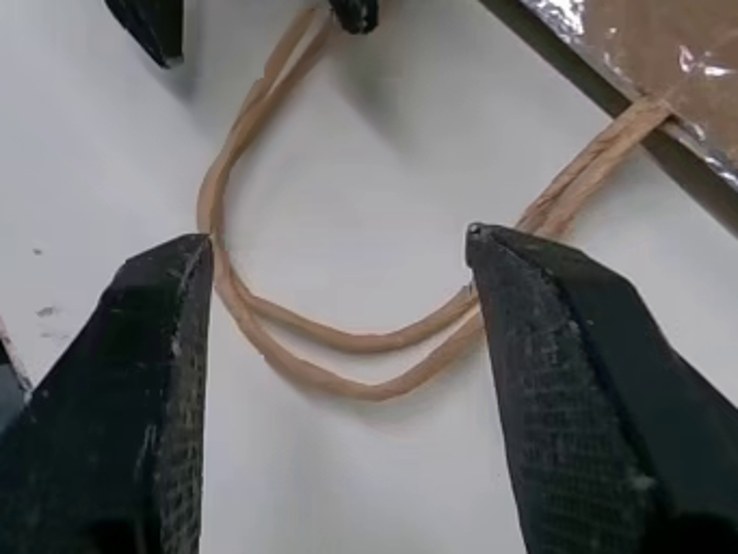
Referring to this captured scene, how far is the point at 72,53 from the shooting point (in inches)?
7.98

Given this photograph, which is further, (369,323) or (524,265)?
(369,323)

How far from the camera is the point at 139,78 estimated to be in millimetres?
199

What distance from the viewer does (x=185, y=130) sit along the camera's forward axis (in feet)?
0.635

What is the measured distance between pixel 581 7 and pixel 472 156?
0.130 feet

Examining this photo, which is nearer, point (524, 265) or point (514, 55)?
point (524, 265)

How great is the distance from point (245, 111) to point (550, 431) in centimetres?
13.3

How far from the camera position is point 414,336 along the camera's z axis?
6.80 inches

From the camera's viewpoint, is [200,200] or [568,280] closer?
[568,280]

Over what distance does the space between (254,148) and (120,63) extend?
43mm

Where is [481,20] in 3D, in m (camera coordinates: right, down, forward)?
(0.026, -0.060, 0.200)

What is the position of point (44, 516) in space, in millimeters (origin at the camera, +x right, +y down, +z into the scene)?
(-22, 16, 57)

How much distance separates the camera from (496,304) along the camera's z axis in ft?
0.320

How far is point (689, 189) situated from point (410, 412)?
0.072 m

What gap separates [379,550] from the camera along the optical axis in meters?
0.155

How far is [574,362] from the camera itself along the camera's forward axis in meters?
0.074

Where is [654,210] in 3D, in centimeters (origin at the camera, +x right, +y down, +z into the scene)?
(5.7, -1.4, 17.9)

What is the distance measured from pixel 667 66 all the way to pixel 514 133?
3.3 cm

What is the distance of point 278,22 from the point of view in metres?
0.203

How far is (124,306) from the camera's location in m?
0.076

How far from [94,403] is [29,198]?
0.139 m
